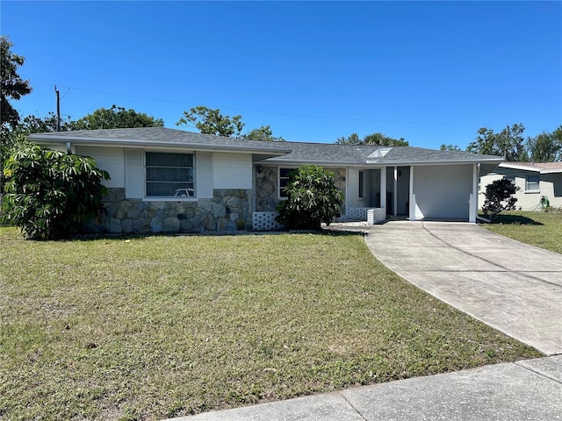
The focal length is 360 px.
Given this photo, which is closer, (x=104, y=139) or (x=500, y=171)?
(x=104, y=139)

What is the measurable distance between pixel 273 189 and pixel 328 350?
1161 centimetres

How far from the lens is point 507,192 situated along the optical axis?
1653 centimetres

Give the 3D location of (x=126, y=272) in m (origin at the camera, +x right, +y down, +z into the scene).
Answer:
(-2.49, 0.99, 5.82)

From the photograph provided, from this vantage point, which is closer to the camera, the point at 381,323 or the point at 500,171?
the point at 381,323

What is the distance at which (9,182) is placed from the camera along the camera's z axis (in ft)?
28.8

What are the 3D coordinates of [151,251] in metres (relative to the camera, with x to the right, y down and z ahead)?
(-2.71, 0.85, 7.59)

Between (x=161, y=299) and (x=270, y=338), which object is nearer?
(x=270, y=338)

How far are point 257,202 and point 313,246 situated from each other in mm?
6079

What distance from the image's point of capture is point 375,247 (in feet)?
29.9

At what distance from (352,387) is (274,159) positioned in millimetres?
11859

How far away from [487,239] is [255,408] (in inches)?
417

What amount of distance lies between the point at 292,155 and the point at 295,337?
12.6 m

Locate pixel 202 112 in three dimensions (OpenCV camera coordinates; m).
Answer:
(-8.54, -10.64, 39.44)

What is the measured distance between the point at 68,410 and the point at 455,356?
3.26 m

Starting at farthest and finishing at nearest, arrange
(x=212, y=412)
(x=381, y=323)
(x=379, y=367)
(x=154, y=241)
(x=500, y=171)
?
(x=500, y=171), (x=154, y=241), (x=381, y=323), (x=379, y=367), (x=212, y=412)

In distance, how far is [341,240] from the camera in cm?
979

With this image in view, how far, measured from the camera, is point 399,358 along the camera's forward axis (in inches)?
133

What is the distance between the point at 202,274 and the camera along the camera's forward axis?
5879 millimetres

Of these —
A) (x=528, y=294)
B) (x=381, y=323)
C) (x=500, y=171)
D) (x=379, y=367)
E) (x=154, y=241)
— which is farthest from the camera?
(x=500, y=171)

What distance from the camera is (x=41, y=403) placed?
2561 millimetres

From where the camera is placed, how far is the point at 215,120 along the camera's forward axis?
130 ft

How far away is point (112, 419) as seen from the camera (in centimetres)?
243
